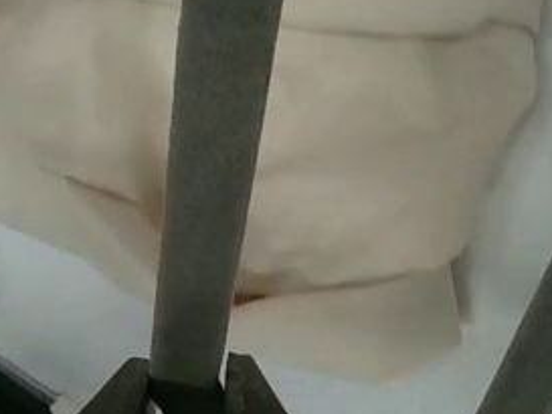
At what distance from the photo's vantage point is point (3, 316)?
499 millimetres

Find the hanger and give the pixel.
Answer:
(227, 83)

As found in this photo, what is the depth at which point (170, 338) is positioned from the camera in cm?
12.5

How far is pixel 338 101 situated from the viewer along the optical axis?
0.246 metres

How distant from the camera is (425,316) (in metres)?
0.249

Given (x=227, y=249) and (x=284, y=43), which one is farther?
(x=284, y=43)

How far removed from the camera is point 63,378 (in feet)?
1.493

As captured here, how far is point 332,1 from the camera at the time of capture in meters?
0.236

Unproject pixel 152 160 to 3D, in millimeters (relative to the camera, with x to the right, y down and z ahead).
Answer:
(-47, -17, 302)

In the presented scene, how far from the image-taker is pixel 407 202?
220 millimetres

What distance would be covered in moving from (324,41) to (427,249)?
7.3 centimetres

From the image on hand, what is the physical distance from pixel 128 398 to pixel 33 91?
0.256 meters

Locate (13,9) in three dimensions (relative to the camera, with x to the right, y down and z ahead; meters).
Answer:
(-0.116, -0.087, 0.351)

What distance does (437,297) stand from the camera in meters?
0.246

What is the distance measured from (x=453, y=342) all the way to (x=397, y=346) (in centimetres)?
1.8

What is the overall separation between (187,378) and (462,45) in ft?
0.433
